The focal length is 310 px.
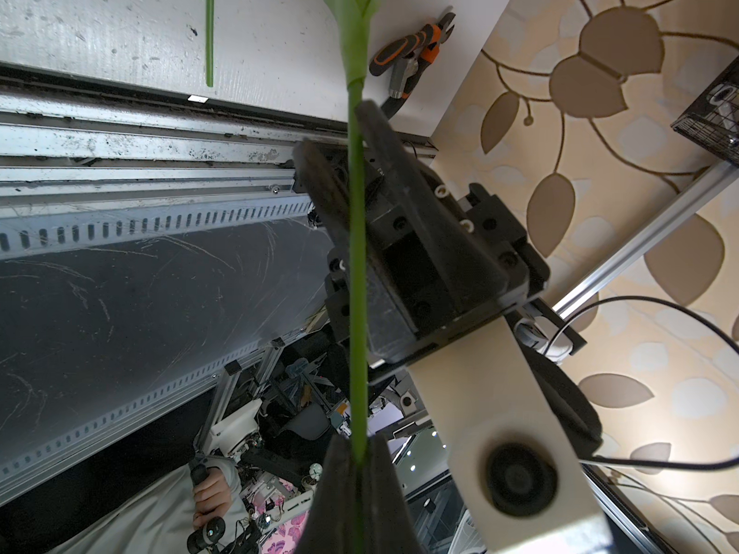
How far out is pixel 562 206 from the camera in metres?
0.617

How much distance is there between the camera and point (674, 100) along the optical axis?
50.2 cm

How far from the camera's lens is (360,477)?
81 mm

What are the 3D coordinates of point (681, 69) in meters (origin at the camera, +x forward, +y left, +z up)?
(0.490, -0.478, 0.299)

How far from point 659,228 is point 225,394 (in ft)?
2.907

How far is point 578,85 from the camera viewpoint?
562 mm

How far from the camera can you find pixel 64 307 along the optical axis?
30.1 centimetres

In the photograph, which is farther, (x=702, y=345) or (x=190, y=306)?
(x=702, y=345)

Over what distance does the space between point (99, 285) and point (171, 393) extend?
1.107ft

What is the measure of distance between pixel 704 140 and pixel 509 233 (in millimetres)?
574

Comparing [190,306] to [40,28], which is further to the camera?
[190,306]

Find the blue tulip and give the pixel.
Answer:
(356, 287)

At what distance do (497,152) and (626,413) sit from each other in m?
0.562

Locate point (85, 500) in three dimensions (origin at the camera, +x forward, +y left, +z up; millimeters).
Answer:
(673, 640, -469)

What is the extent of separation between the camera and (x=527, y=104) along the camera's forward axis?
61.0cm

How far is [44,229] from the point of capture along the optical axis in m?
0.244

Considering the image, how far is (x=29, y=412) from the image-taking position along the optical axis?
0.355 metres

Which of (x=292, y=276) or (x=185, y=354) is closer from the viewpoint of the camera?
(x=185, y=354)
